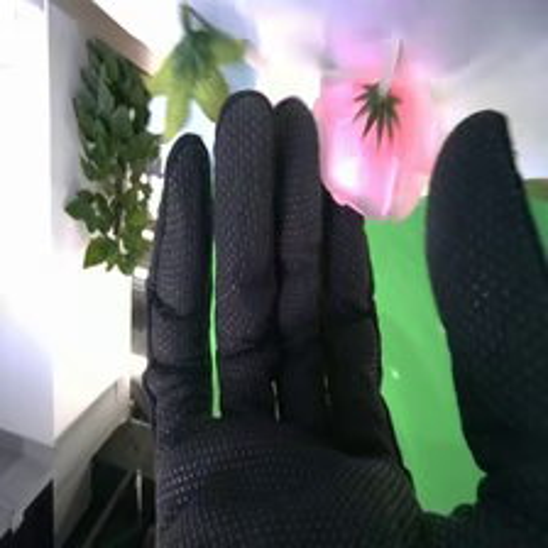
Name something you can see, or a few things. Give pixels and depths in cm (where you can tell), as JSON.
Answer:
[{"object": "leafy plant", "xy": [113, 152], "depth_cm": 252.8}, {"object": "greenish flower", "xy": [196, 74]}, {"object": "pink flower", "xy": [412, 123]}]

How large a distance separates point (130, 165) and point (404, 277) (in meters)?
2.545

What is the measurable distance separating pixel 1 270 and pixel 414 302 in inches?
121.60

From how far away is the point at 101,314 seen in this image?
2911mm

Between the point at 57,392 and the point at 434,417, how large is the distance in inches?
117.25

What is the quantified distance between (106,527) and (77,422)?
27.71 inches

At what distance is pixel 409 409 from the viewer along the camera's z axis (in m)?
1.192

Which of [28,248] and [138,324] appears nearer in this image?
[28,248]

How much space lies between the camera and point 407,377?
117.4 cm

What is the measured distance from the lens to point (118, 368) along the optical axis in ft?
10.676

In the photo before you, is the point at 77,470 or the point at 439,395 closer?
the point at 439,395

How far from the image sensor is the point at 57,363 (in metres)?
2.457

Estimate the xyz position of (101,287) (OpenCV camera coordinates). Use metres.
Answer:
(-1.837, 0.091, 2.880)

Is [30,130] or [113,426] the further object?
[113,426]

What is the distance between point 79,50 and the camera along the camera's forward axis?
2.412 metres

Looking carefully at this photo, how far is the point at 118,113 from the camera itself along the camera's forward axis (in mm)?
2425

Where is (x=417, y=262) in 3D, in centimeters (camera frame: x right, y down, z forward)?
(56.2, -2.0, 110.0)

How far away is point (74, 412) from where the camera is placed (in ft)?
8.818
